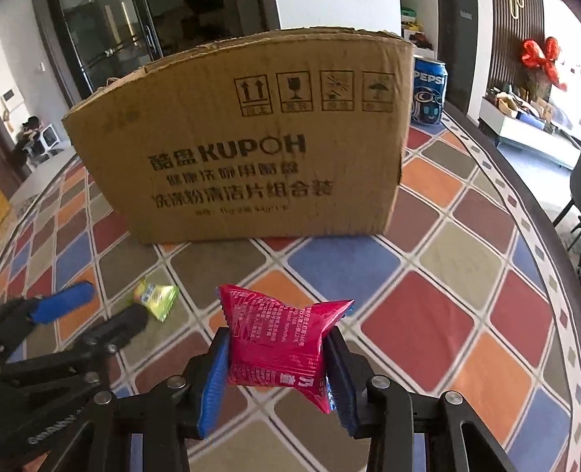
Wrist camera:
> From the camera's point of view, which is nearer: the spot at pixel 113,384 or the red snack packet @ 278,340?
I'd say the red snack packet @ 278,340.
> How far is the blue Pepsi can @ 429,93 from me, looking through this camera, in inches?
Depth: 11.8 in.
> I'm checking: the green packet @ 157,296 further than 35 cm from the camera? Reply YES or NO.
NO
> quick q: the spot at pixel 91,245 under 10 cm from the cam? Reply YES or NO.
NO
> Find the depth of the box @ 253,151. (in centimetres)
The depth is 14.7 cm.
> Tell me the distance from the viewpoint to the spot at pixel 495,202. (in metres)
About 0.221 m.
